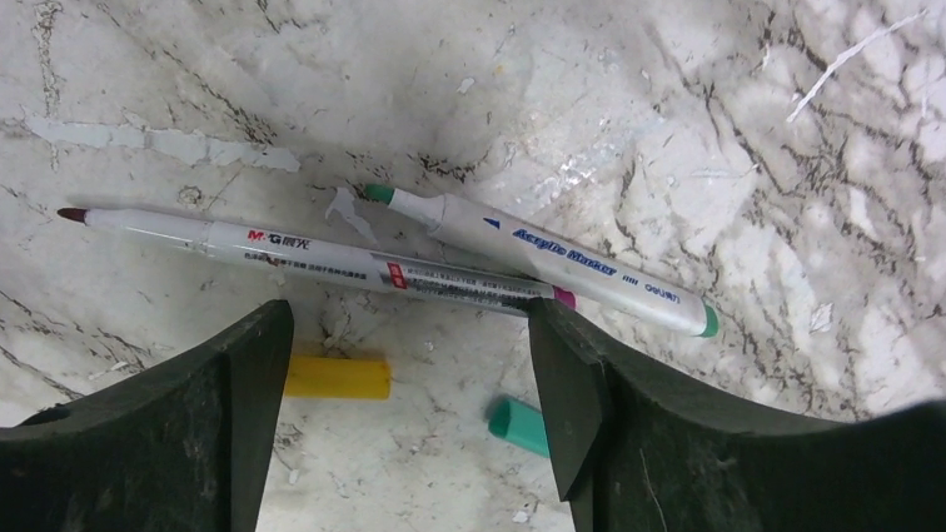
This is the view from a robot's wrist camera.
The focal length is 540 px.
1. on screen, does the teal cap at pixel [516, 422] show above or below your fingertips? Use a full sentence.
The teal cap at pixel [516, 422] appears below the fingertips in the photo.
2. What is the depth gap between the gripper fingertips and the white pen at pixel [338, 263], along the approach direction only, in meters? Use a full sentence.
The fingertips would draw even with the white pen at pixel [338, 263] after a forward move of 0.007m.
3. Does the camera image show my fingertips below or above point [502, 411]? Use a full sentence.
The fingertips appear above point [502, 411] in the camera image.
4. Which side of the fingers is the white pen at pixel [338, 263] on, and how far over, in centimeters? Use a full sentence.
The left-right offset of the white pen at pixel [338, 263] with respect to the end effector is 1.9cm left.
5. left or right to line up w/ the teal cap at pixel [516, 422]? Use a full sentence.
With respect to the fingers, the teal cap at pixel [516, 422] is located on the right.
